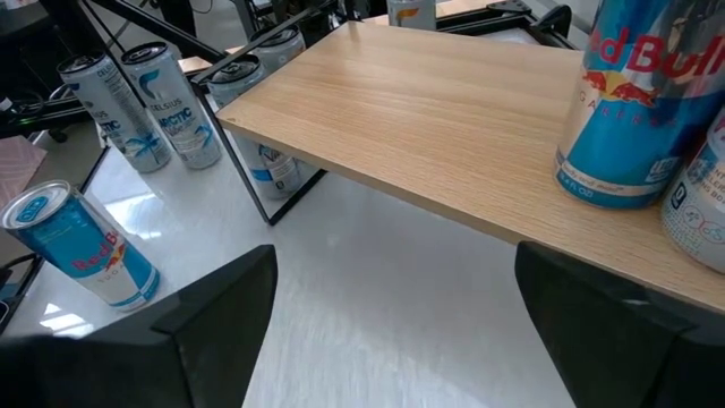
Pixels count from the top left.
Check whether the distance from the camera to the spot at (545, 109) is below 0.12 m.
No
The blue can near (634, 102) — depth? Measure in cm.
The blue can near (634, 102) sits about 14.9 cm away.
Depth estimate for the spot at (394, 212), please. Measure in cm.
It's 40.5 cm away.
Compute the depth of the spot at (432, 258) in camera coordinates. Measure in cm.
The camera is 35.8 cm from the spot at (432, 258).
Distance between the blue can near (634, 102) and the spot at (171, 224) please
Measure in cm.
I get 45.7 cm.
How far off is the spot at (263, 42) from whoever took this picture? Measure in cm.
About 35.4 cm.
